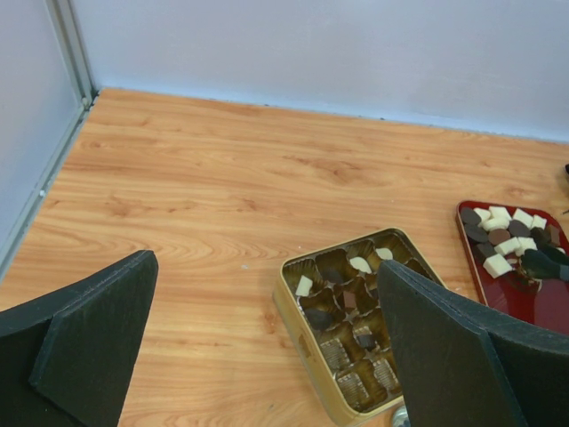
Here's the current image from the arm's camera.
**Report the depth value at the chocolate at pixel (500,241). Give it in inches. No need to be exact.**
approx. 22 inches

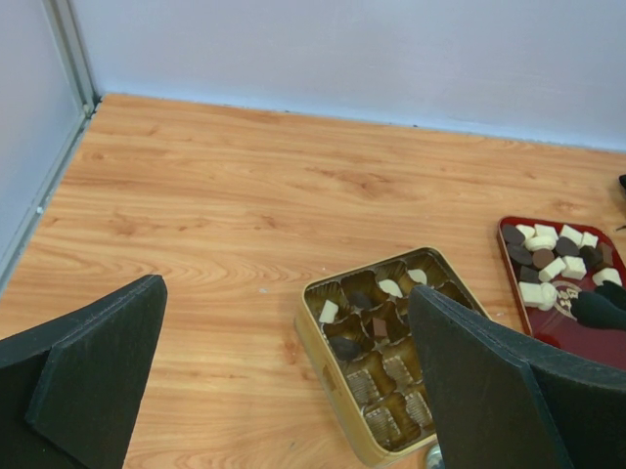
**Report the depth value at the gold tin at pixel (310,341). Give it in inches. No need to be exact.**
approx. 17 inches

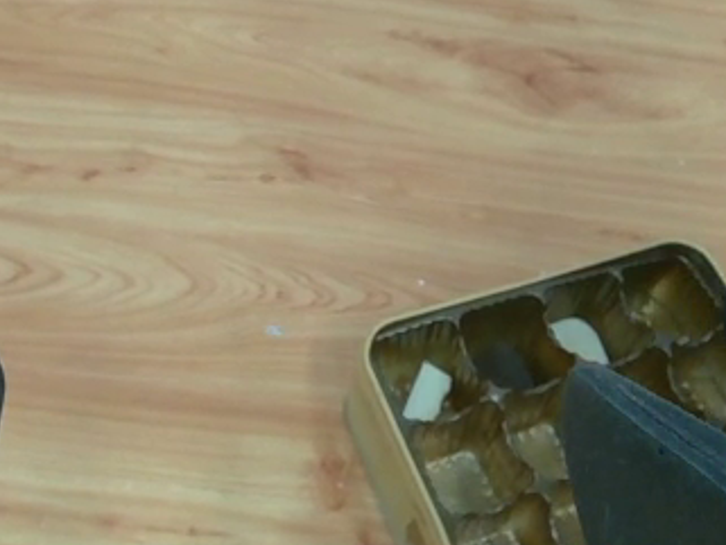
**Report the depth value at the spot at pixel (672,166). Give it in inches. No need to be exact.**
approx. 23 inches

